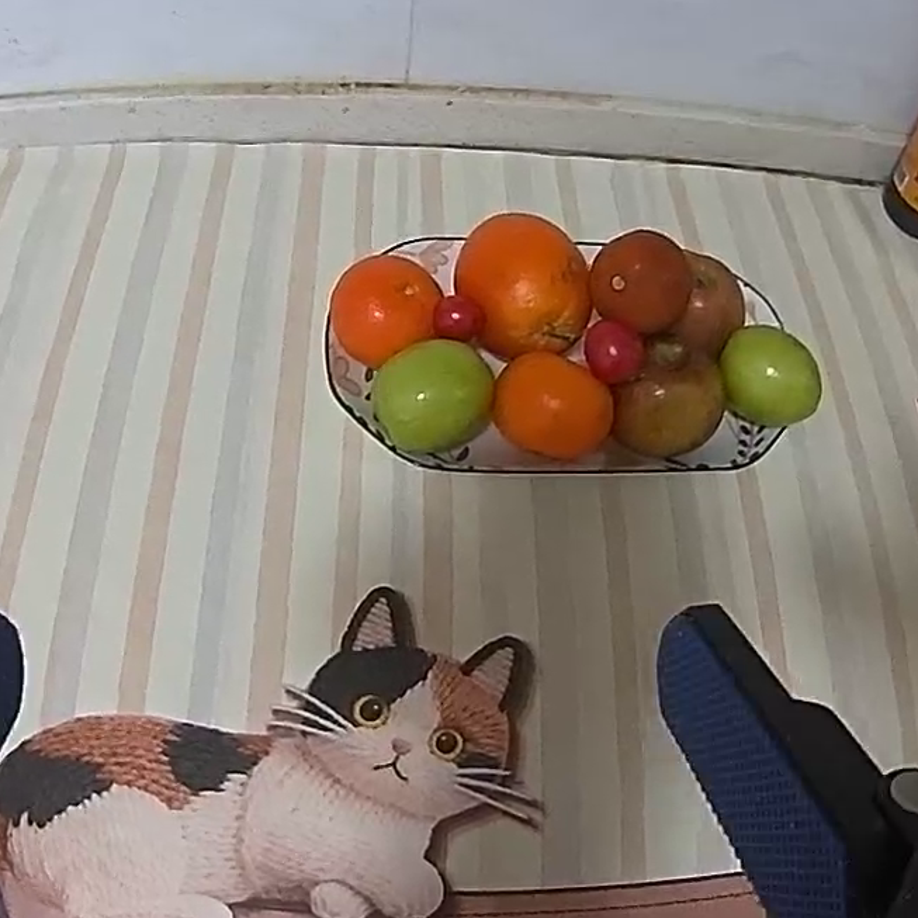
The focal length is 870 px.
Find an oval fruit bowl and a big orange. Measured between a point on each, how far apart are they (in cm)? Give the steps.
Oval fruit bowl: pixel (738, 444), depth ≈ 44.2 cm
Big orange: pixel (520, 267), depth ≈ 43.6 cm
Offset in the image plane ≈ 15.9 cm
Depth offset = 44.2 − 43.6 = 0.6 cm
Distance = √(offset in the image plane² + depth offset²) = √(15.9² + 0.6²) = 15.9 cm
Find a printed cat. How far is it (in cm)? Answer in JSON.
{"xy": [145, 825], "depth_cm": 35.3}
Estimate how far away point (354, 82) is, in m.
0.572
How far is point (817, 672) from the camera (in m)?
0.383
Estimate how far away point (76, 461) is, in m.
0.461
